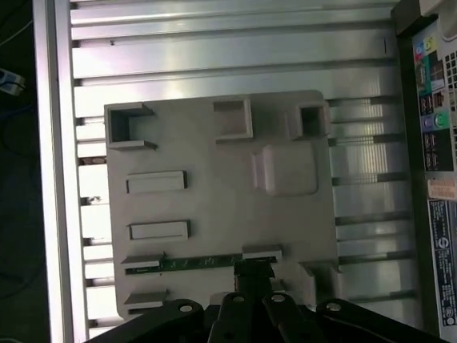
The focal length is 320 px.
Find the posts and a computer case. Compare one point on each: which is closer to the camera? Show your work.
Posts: pixel (234, 119), depth: about 30.9 cm
Computer case: pixel (450, 119), depth: about 26.5 cm
Comparison: 26.5 < 30.9
Closer to the camera: computer case
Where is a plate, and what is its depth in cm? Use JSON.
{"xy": [218, 199], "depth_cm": 30.7}
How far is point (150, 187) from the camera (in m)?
0.297
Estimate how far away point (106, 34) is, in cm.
32.0
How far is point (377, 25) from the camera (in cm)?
32.6
